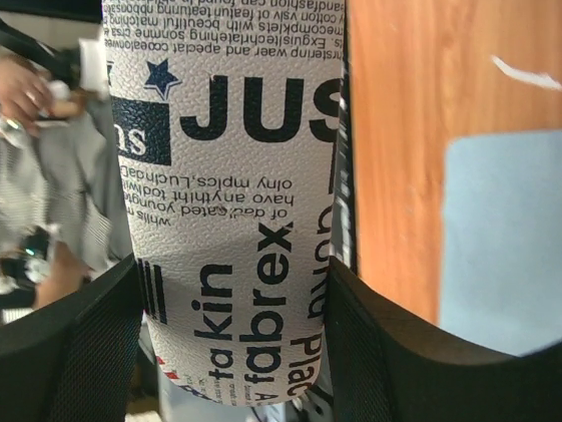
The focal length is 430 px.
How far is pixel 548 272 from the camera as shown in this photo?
0.180 meters

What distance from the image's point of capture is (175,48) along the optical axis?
9.5 cm

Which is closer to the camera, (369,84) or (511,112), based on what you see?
(511,112)

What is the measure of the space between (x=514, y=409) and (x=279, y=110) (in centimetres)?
7.6

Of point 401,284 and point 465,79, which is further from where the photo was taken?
point 401,284

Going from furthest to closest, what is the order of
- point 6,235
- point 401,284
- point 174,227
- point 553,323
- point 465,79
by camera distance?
point 6,235 > point 401,284 > point 465,79 > point 553,323 > point 174,227

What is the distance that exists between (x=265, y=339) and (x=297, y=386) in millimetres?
22

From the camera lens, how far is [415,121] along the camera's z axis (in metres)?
0.236

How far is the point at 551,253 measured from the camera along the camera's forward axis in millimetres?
178

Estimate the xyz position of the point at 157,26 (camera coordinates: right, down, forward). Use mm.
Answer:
(-27, -41, 94)

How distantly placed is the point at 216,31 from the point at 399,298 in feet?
0.652

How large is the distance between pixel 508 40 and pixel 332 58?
127 millimetres

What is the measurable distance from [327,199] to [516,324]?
12.8 centimetres

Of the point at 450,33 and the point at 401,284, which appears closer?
the point at 450,33

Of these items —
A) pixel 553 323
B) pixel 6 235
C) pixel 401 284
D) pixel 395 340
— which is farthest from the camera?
pixel 6 235

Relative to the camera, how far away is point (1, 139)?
886mm

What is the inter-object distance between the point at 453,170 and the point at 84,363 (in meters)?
0.186

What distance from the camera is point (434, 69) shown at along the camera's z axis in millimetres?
224

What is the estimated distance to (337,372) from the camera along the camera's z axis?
0.396 ft

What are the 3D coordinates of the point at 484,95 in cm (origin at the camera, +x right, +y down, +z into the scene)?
(9.2, -5.2, 20.0)

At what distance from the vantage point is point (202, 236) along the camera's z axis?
0.377 ft

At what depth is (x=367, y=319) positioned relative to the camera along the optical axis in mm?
93

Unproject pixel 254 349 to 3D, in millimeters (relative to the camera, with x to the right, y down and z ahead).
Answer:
(-8, 42, 130)
